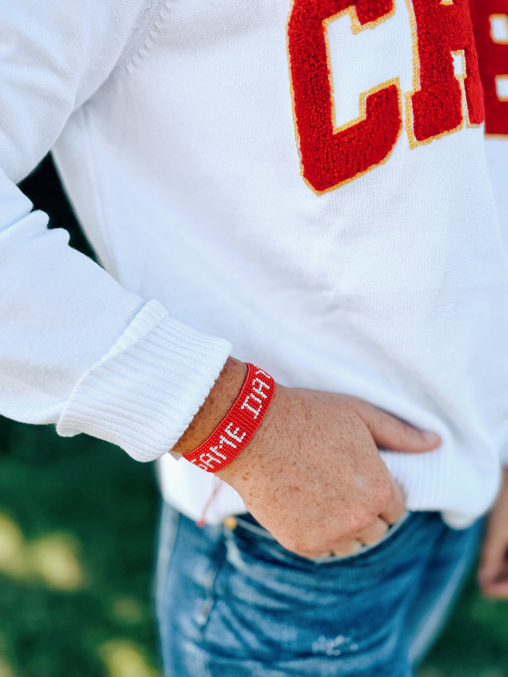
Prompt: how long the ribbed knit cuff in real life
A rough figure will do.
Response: 0.10 metres.

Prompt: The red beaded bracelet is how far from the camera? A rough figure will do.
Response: 0.46 metres.

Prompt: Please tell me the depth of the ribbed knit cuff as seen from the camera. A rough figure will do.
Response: 0.44 metres.

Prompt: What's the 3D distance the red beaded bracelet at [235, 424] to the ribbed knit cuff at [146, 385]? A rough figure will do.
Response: 0.06 metres.

